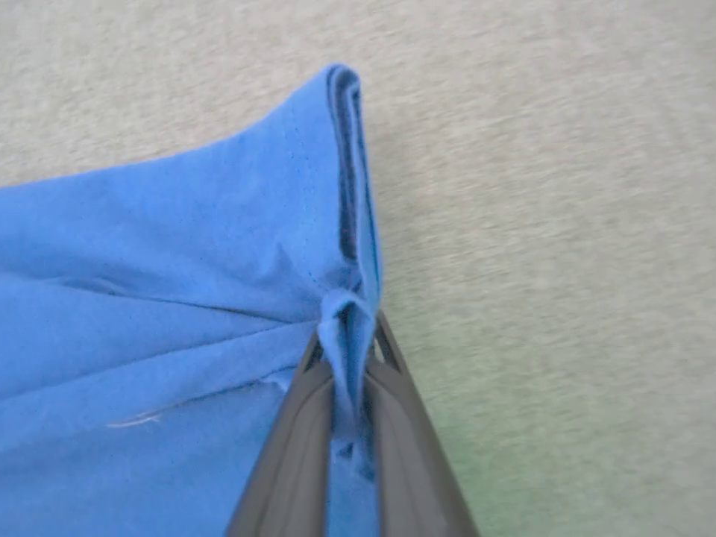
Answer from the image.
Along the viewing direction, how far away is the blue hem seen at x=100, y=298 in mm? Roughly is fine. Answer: Approx. 111 millimetres
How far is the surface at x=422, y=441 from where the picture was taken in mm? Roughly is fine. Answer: Approx. 62 millimetres
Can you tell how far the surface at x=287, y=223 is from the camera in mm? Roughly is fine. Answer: Approx. 112 millimetres
